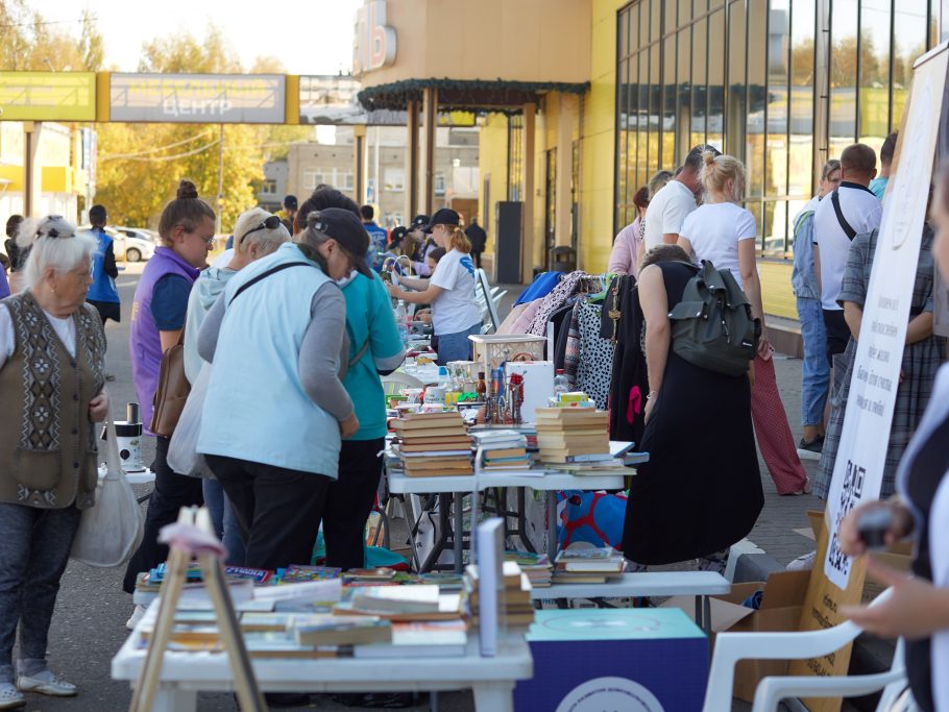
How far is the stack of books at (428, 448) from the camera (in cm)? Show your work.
Opposite edges: (397, 442), (472, 442)
True size: about 28.7 cm
Apparent size = 472 - 397 = 75 px
Focal length: about 2340 px
Distance from the camera = focal length * true size / apparent size = 2340 * 28.7 / 75 = 895.4 cm
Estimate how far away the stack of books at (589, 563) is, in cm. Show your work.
Opposite edges: (554, 563), (625, 563)
True size: about 24.5 cm
Apparent size = 625 - 554 = 71 px
Distance from the camera = focal length * true size / apparent size = 2340 * 24.5 / 71 = 807.5 cm
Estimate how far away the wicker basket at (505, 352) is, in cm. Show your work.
Opposite edges: (473, 357), (545, 342)
True size: about 35.8 cm
Apparent size = sqrt((545 - 473)^2 + (357 - 342)^2) = 74 px
Distance from the camera = focal length * true size / apparent size = 2340 * 35.8 / 74 = 1132.1 cm
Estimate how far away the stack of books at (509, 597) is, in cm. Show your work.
Opposite edges: (463, 588), (532, 588)
True size: about 16.5 cm
Apparent size = 532 - 463 = 69 px
Distance from the camera = focal length * true size / apparent size = 2340 * 16.5 / 69 = 559.6 cm
